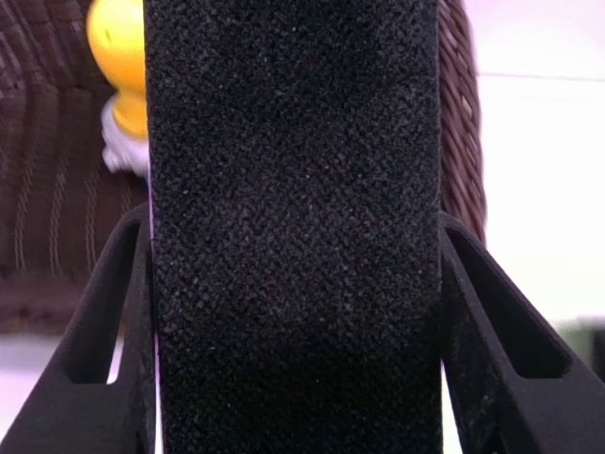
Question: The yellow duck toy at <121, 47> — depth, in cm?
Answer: The yellow duck toy at <121, 47> sits about 21.4 centimetres away.

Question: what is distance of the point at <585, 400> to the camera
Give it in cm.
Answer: Roughly 8.5 centimetres.

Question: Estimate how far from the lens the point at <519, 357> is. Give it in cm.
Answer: Depth: 9.8 centimetres.

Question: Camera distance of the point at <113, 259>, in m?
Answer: Approximately 0.109 metres.

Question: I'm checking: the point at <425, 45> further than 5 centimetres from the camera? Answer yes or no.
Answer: yes

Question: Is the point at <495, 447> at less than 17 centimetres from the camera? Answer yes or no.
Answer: yes

